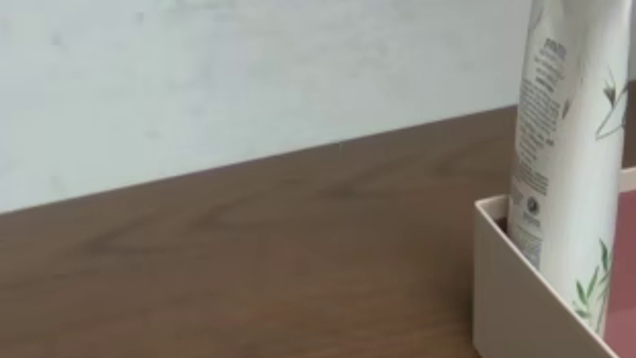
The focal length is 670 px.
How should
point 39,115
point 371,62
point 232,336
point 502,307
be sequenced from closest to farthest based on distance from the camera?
point 502,307
point 232,336
point 39,115
point 371,62

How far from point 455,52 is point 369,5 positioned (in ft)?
0.326

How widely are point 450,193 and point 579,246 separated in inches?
10.33

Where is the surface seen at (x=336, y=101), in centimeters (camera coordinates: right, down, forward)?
(1.8, -7.0, 62.7)

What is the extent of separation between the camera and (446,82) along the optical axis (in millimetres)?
651

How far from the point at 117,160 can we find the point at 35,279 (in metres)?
0.146

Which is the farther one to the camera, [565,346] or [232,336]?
[232,336]

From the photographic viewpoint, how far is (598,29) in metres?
0.235

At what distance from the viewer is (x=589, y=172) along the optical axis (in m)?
0.254

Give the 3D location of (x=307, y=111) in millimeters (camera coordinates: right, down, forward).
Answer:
(-9, -61, 625)

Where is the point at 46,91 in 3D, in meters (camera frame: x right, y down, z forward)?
(-0.220, -0.070, 0.557)

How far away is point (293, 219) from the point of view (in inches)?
20.44

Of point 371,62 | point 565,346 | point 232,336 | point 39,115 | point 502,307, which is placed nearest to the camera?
point 565,346

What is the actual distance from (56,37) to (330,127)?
9.63 inches

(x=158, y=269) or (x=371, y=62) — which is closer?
(x=158, y=269)

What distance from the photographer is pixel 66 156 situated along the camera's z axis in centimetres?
58.1

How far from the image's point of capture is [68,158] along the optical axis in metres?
0.583

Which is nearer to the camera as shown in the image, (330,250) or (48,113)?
(330,250)

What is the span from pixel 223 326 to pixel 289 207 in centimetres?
15.2

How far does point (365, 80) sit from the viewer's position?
627 millimetres

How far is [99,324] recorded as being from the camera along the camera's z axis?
0.423 meters

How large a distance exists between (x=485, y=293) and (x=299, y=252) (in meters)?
0.179

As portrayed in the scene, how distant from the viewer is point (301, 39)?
59.5cm
